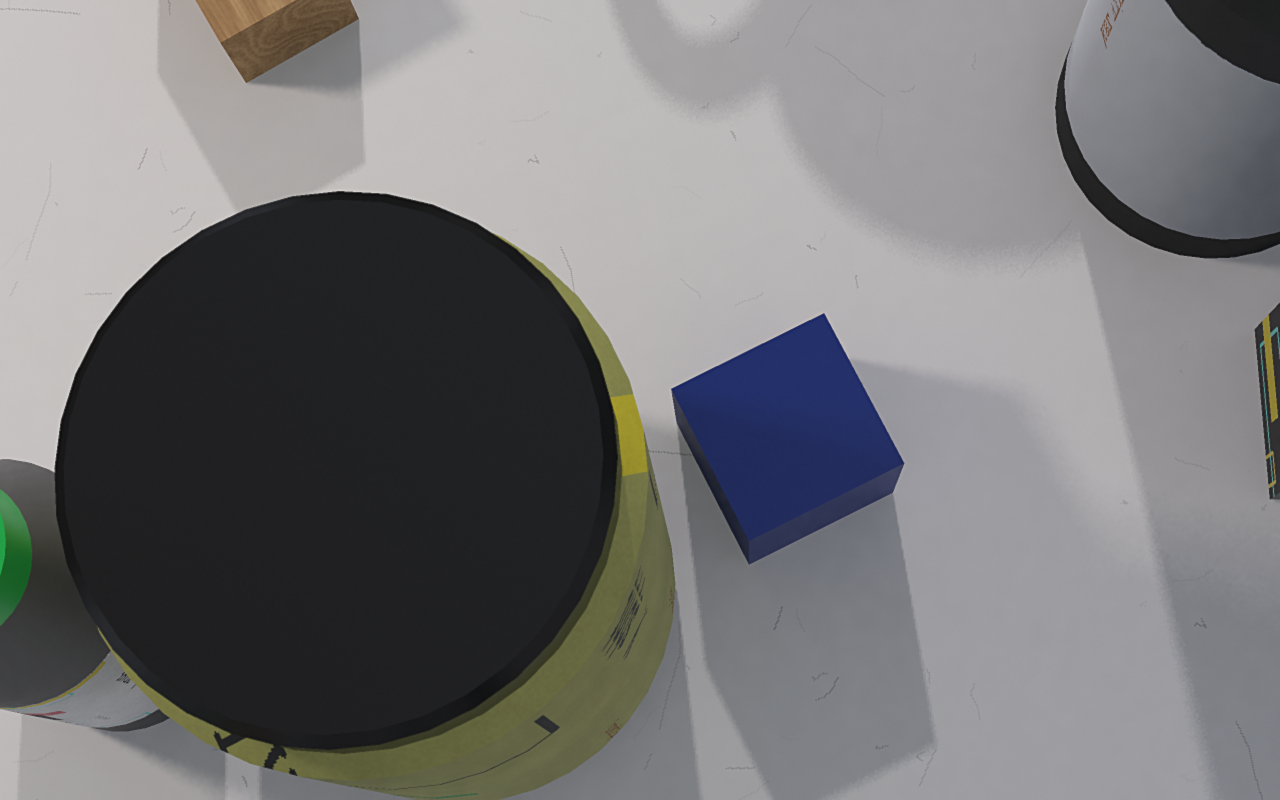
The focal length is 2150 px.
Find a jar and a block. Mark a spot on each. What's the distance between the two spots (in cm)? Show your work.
Jar: pixel (368, 501), depth ≈ 30.9 cm
Block: pixel (787, 438), depth ≈ 42.8 cm
Gap across the image ≈ 6.9 cm
Depth gap = 42.8 - 30.9 = 11.9 cm
Distance = √(gap across the image² + depth gap²) = √(6.9² + 11.9²) = 13.8 cm
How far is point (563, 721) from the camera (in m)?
0.355
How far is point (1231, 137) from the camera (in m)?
0.396
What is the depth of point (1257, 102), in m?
0.377
